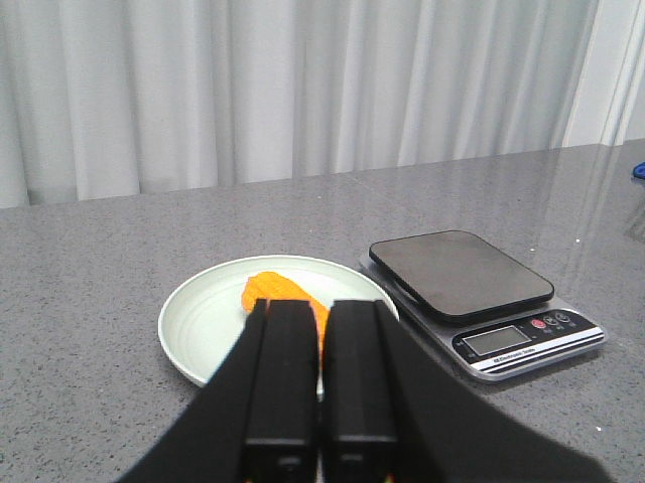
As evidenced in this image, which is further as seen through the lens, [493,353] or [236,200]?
[236,200]

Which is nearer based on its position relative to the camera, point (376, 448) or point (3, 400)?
point (376, 448)

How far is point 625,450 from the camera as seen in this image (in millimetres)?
330

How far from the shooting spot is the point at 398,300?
468mm

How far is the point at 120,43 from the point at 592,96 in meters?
0.95

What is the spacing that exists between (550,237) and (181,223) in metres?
0.47

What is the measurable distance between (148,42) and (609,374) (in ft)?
2.11

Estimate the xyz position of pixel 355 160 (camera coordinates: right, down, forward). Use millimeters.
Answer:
(56, -103, 865)

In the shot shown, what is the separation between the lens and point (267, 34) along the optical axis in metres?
0.72

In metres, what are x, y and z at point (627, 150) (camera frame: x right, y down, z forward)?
(0.651, -0.148, 1.067)

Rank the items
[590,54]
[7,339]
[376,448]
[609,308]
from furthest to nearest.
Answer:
[590,54]
[609,308]
[7,339]
[376,448]

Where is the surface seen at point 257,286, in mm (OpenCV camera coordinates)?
(-57, 58, 424)

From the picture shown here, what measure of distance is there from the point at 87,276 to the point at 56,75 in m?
0.29

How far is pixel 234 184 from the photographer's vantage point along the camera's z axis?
2.600 feet

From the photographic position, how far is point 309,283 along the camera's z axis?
0.49 metres

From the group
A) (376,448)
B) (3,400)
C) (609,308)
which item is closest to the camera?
(376,448)

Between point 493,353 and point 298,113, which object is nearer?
point 493,353

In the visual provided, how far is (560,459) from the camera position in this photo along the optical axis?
0.201 ft

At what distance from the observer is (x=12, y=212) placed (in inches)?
25.28

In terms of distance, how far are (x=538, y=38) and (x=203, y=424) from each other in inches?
41.26

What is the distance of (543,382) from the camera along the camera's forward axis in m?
0.39

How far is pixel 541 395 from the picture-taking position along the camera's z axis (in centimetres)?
37.2

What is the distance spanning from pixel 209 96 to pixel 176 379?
451mm
